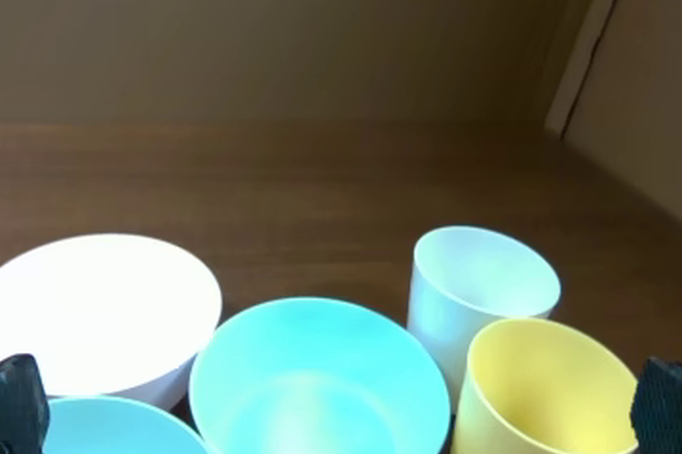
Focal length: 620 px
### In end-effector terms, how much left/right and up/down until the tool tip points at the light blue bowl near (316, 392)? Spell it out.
Left two centimetres and down eighteen centimetres

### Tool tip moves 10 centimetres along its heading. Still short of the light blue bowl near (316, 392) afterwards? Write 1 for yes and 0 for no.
1

